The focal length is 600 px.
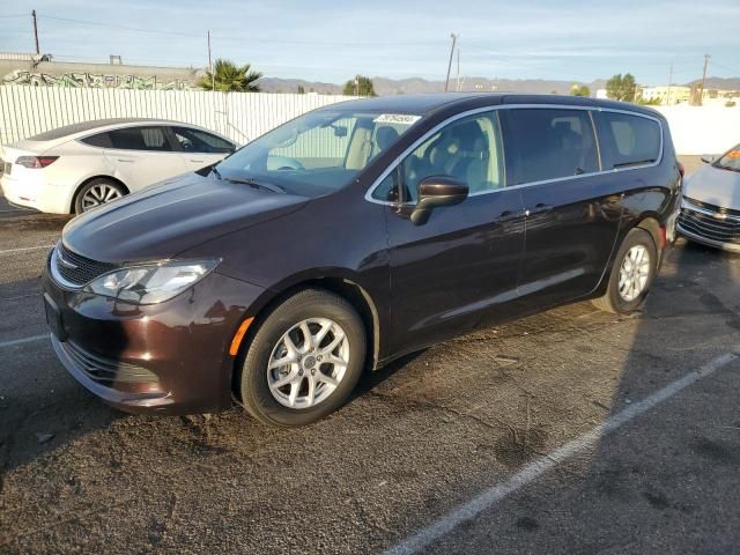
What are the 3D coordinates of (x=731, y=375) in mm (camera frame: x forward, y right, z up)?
(4152, 2486, -672)

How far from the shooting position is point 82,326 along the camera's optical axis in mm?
2951

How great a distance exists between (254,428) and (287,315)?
2.40ft

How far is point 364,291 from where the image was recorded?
333 cm

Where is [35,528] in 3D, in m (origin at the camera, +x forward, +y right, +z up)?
(2.51, -1.39, -1.05)

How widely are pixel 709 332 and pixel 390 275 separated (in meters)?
3.14

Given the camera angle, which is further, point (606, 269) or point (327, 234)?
point (606, 269)

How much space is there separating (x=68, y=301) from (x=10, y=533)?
108 cm

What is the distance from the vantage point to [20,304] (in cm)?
508

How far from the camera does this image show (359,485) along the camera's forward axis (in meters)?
2.87

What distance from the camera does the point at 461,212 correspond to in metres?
3.70

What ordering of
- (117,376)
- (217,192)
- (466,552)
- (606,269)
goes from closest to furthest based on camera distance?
(466,552), (117,376), (217,192), (606,269)

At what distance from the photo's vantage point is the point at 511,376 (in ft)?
13.2

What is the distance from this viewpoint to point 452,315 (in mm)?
3811

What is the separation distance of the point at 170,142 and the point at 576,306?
20.8 ft

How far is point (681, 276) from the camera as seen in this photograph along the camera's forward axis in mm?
6734

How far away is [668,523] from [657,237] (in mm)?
3294

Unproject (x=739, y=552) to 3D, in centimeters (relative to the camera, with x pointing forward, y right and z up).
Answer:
(246, 150, -112)

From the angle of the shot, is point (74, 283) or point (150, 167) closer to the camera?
point (74, 283)

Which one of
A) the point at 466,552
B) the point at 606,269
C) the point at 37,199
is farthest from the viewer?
the point at 37,199

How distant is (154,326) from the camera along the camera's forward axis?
9.18 feet

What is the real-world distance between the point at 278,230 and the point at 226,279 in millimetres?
384
